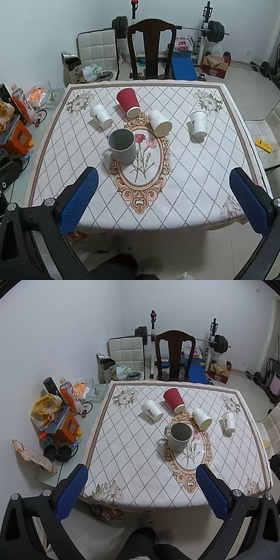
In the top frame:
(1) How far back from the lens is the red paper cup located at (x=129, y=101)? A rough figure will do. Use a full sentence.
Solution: The estimated depth of the red paper cup located at (x=129, y=101) from the camera is 64 centimetres.
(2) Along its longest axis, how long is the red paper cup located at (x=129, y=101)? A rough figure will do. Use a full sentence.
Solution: Tip to tip, the red paper cup located at (x=129, y=101) measures about 13 centimetres.
